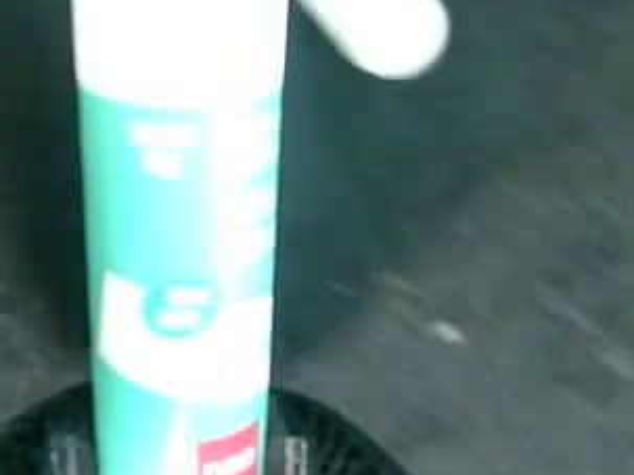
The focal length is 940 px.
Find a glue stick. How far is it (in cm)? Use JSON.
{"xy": [178, 13], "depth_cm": 10.0}
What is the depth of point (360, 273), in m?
0.14
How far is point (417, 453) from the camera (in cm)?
14.9
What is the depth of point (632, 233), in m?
0.14
